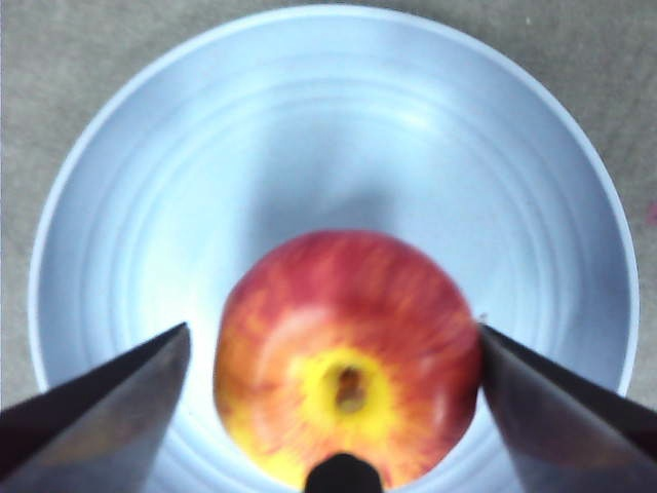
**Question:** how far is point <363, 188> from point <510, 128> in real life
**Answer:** Roughly 5.7 cm.

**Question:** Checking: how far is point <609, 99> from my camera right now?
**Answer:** The camera is 17.7 cm from point <609, 99>.

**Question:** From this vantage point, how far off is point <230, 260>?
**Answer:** Roughly 17.7 cm.

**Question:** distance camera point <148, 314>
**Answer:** The depth is 17.4 cm.

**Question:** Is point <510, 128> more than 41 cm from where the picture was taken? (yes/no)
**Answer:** no

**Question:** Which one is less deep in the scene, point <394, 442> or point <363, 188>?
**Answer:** Point <394, 442> is nearer the lens.

